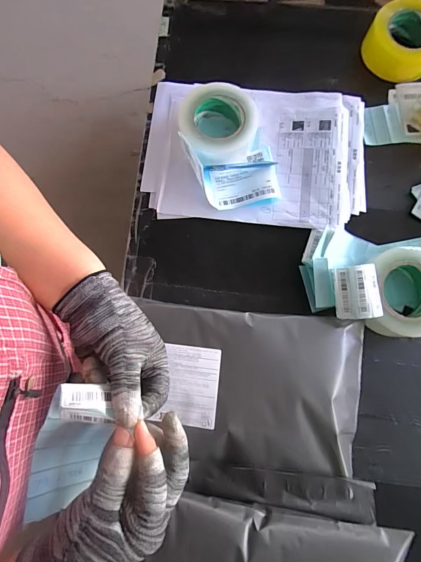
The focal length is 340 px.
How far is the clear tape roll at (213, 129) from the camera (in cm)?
53.9
